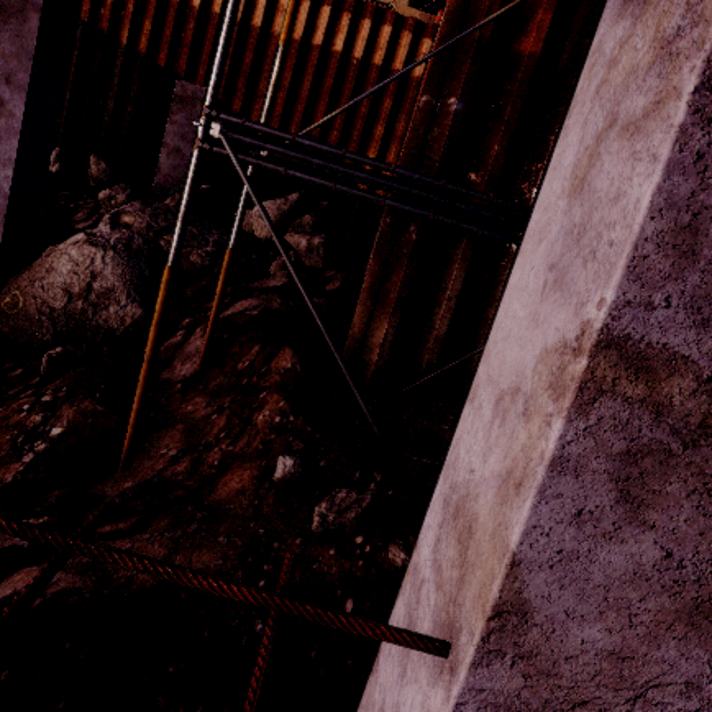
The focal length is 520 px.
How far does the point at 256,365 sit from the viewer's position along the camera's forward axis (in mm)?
5037

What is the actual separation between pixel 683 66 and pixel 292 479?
338 cm

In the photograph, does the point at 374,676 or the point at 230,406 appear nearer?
the point at 374,676

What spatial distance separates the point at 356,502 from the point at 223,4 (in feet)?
41.7

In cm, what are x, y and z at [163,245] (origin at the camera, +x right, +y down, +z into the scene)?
(-271, -160, 735)

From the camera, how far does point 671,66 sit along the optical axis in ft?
2.66

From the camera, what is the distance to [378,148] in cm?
1232

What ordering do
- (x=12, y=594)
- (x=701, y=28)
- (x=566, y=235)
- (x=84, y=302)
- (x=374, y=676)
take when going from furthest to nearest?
(x=84, y=302), (x=12, y=594), (x=374, y=676), (x=566, y=235), (x=701, y=28)

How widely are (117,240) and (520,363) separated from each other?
20.2 feet

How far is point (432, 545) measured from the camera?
4.91 feet

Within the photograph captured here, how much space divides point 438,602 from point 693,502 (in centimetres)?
63

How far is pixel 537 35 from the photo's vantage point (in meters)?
4.53

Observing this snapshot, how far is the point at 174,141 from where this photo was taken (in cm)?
1023

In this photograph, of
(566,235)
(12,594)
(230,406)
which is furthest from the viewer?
(230,406)

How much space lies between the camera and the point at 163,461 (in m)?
4.20

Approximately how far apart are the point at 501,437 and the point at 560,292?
1.13 ft

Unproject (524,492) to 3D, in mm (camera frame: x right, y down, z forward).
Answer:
(307, 242, 981)

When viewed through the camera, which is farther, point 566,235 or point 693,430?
point 566,235

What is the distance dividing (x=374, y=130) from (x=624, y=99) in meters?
12.4

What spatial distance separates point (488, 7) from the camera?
4.48 metres

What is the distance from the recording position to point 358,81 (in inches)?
471

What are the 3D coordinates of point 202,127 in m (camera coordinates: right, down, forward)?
(-1.03, -1.55, 3.39)

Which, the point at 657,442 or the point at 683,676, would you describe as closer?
the point at 657,442
